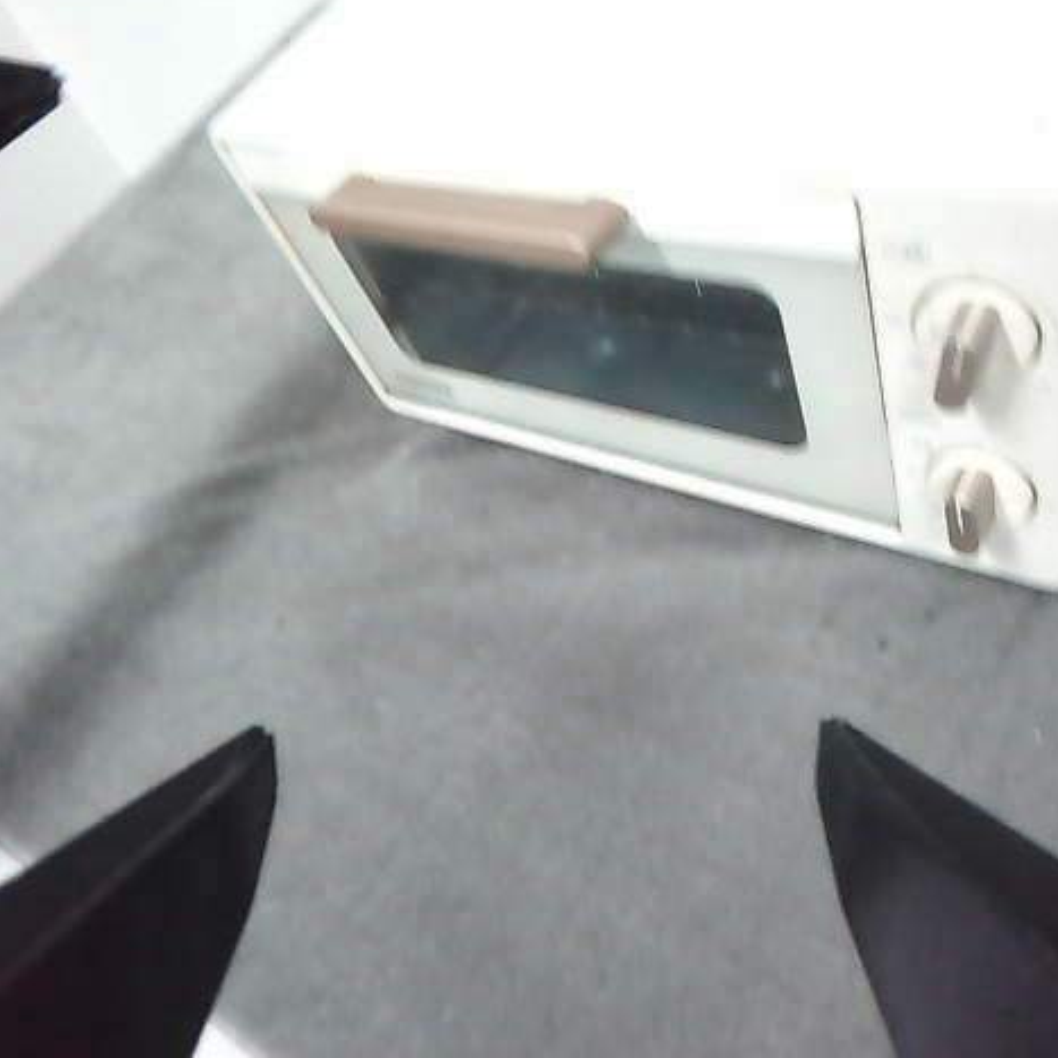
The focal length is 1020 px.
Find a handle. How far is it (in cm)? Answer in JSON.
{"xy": [549, 232], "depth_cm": 34.6}
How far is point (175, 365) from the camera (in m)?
0.719
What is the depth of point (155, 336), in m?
0.755
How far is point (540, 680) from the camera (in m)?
0.465
